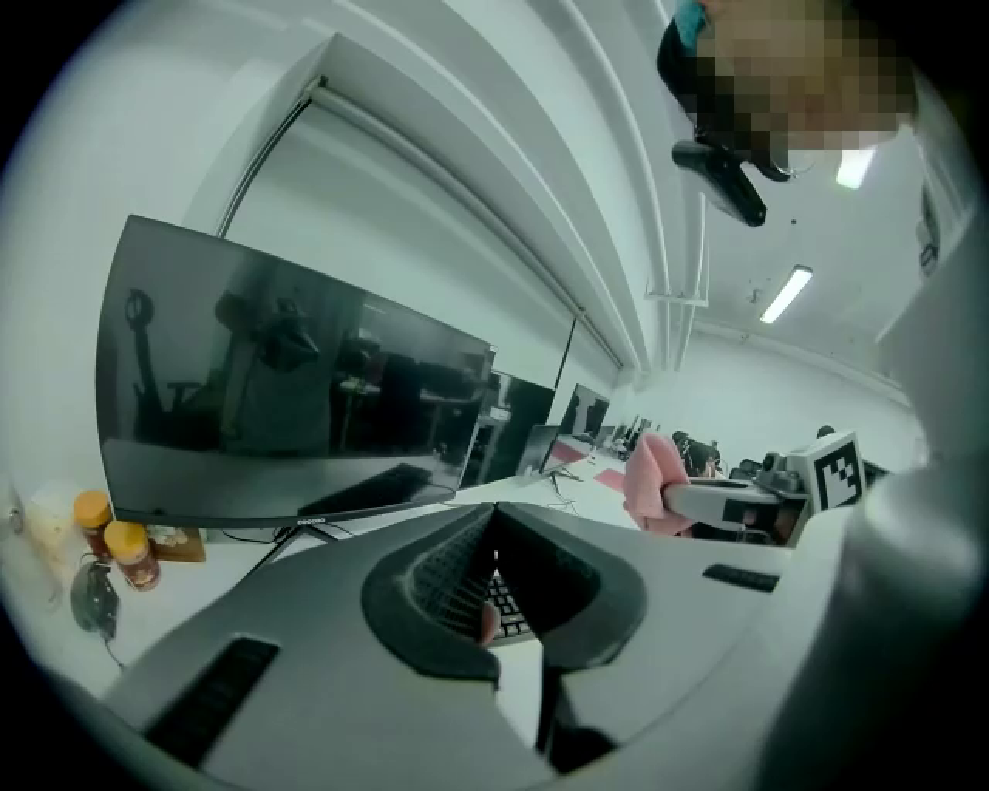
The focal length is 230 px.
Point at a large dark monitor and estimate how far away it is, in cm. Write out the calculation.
Pixel: (584, 410)
Endpoints: (564, 465), (594, 392)
Size in the image = sqrt((594 - 564)**2 + (465 - 392)**2) = 79 px
True size ~ 35.9 cm
Distance from the camera = focal length * true size / size in the image = 230 * 35.9 / 79 = 104.5 cm
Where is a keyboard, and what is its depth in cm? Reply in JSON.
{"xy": [506, 603], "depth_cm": 33.8}
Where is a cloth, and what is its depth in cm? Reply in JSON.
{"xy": [654, 465], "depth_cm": 19.0}
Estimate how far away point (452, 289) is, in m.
0.810
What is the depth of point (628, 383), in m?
3.098
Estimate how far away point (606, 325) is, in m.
1.769
